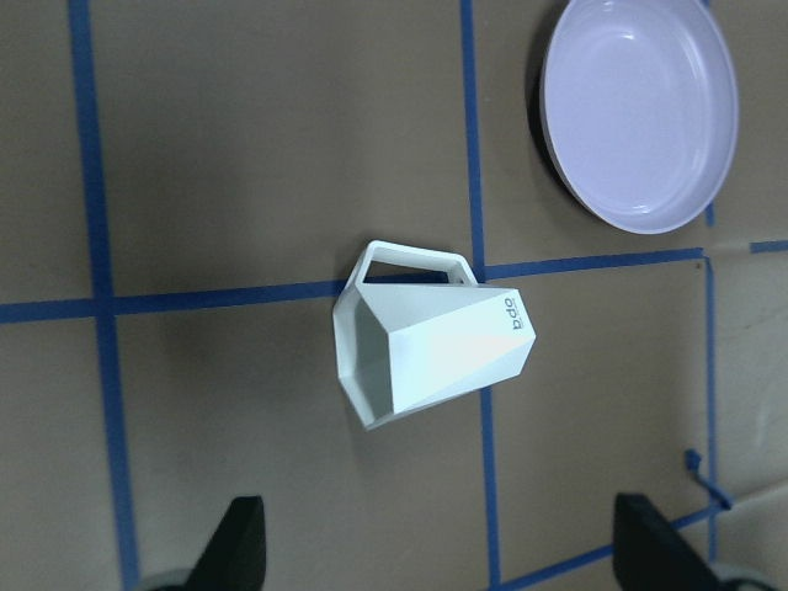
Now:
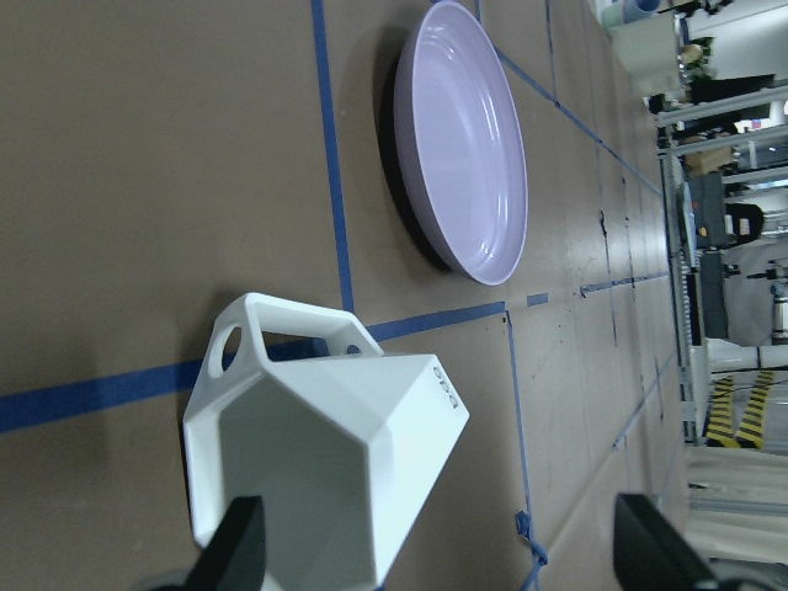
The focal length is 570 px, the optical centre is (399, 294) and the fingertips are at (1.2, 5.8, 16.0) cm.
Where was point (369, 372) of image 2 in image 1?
[433, 295]
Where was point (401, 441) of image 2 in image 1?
[430, 338]
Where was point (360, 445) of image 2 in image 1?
[386, 333]
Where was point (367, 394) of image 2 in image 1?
[418, 307]
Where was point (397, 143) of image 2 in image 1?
[540, 115]
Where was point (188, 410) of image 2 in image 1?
[335, 307]
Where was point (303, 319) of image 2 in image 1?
[418, 258]
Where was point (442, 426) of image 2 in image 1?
[496, 339]
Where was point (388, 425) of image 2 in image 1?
[417, 326]
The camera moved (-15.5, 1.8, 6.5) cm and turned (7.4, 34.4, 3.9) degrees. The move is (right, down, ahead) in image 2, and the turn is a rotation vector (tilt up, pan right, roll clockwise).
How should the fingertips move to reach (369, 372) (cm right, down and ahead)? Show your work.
Match in image 1: (433, 295)
Lens distortion: small
Corrected for the turn = (433, 295) rotated by (-7.4, -34.4, -3.9) degrees = (58, 388)
Shift in x = 58 − 369 = -311 px
Pixels from centre = 58 − 399 = -341 px
Depth = (focal length × move right − pixels from centre × move ahead) / shift = (570 × (-15.5) − (-341) × 6.5) / (-311) = (-8835 − (-2216.5)) / (-311) = -6618.5 / (-311) = 21.3 cm
Right of the camera = (x − centre x) × depth / focal length = (369 − 399) × 21.3 / 570 = -1.1 cm
Down from the camera = (y − centre y) × depth / focal length = (372 − 294) × 21.3 / 570 = 2.9 cm
Offset = (right, down, depth) − fingertips = (-1.1, 2.9, 21.3) − (1.2, 5.8, 16.0) = (-2.3, -2.9, 5.3) cm
Between the fingers? no
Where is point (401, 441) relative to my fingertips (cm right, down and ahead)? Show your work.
Match in image 1: (430, 338)
Lens distortion: small
Corrected for the turn = (430, 338) rotated by (-7.4, -34.4, -3.9) degrees = (56, 440)
Shift in x = 56 − 401 = -345 px
Pixels from centre = 56 − 399 = -343 px
Depth = (focal length × move right − pixels from centre × move ahead) / shift = (570 × (-15.5) − (-343) × 6.5) / (-345) = (-8835 − (-2229.5)) / (-345) = -6605.5 / (-345) = 19.1 cm
Right of the camera = (x − centre x) × depth / focal length = (401 − 399) × 19.1 / 570 = 0.1 cm
Down from the camera = (y − centre y) × depth / focal length = (441 − 294) × 19.1 / 570 = 4.9 cm
Offset = (right, down, depth) − fingertips = (0.1, 4.9, 19.1) − (1.2, 5.8, 16.0) = (-1.1, -0.9, 3.1) cm
Between the fingers? no
